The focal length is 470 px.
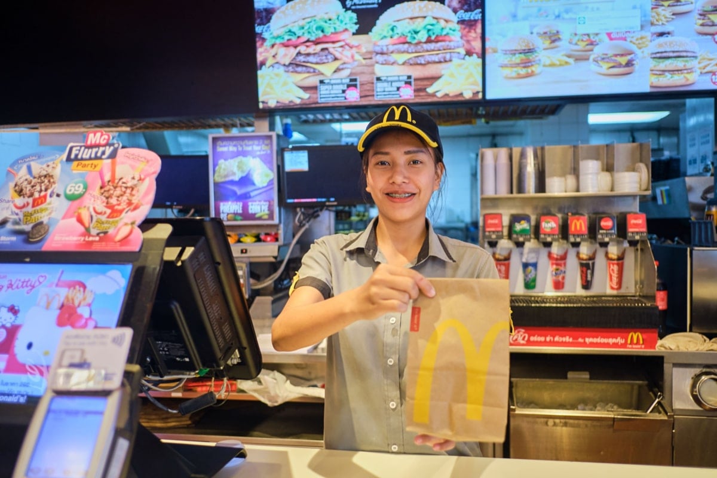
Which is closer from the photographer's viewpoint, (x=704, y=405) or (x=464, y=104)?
(x=704, y=405)

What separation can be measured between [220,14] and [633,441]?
363 centimetres

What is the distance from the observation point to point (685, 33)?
2.80 m

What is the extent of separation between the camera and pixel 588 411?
2.47 m

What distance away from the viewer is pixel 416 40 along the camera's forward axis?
10.0ft

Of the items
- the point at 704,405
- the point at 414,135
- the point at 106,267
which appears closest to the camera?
the point at 106,267

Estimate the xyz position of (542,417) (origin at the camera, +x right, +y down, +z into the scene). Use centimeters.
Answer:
(98, 95, 249)

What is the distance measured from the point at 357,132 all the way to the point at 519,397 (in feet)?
26.0

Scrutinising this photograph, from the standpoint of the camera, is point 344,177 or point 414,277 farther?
point 344,177

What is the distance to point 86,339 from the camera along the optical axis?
0.60 metres

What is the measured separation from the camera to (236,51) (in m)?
3.26

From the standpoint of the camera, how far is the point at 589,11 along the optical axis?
288 centimetres

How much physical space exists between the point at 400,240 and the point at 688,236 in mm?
4006

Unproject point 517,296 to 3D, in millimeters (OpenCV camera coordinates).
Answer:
(969, 351, 2844)

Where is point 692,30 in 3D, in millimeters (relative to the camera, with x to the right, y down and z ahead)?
(1996, -1247, 2791)

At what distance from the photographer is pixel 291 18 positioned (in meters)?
3.17

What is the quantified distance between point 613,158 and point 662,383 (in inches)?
52.3

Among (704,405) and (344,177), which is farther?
(344,177)

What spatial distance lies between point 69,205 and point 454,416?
0.77 metres

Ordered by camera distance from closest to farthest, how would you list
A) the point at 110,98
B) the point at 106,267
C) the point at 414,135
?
the point at 106,267
the point at 414,135
the point at 110,98

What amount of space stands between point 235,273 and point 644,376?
8.75ft

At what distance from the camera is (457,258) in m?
1.41

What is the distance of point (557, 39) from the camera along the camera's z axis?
2.93 m
